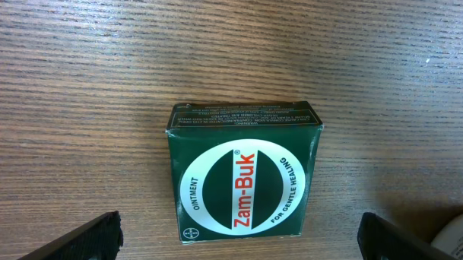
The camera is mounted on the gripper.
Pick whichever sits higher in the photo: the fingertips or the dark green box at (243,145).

The dark green box at (243,145)

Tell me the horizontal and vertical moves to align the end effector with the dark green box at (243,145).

Right: 0.2 cm; up: 2.6 cm

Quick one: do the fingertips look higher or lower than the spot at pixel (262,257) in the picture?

Higher

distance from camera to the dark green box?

9.9 cm

